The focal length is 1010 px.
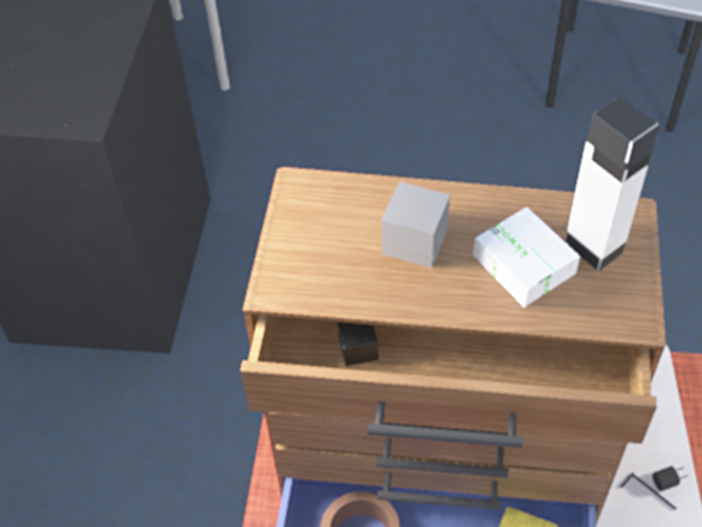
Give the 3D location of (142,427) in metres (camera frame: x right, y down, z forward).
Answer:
(-0.494, 0.391, 2.497)

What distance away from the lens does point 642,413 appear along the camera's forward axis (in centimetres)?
96.3

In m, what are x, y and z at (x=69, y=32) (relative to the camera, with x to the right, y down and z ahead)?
(-0.590, -0.487, 2.213)

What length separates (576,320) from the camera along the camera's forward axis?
1004mm

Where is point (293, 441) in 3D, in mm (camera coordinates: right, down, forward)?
(-66, 210, 1214)

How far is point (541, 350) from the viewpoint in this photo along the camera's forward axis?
1084 millimetres

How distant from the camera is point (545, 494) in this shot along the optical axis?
1.25 meters

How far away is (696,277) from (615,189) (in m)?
1.90

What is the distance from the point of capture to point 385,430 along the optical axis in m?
0.99

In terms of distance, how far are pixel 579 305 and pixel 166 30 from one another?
5.320 feet

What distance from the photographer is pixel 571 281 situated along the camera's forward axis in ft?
3.39

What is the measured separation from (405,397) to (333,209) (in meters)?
0.23

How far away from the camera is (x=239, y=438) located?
2467 mm

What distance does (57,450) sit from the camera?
8.103 ft

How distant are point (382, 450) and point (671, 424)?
0.47 m

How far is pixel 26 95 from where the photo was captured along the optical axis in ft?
6.88
